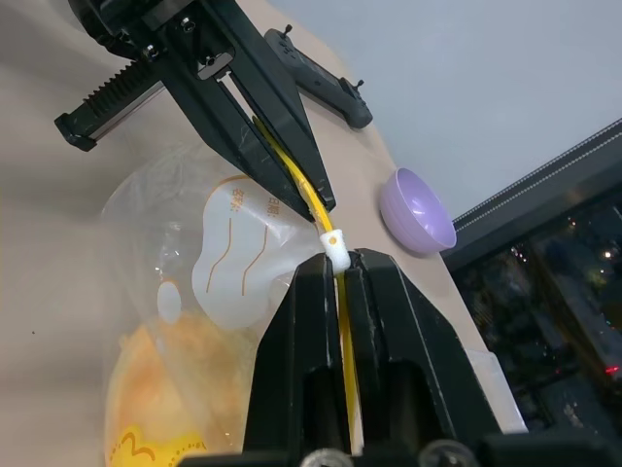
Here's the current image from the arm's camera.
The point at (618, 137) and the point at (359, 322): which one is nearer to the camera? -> the point at (359, 322)
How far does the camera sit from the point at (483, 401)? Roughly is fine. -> approximately 0.06 m
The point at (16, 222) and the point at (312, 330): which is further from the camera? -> the point at (16, 222)
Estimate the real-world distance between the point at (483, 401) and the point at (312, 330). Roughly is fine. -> approximately 0.03 m
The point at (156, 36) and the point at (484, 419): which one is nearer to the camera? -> the point at (484, 419)
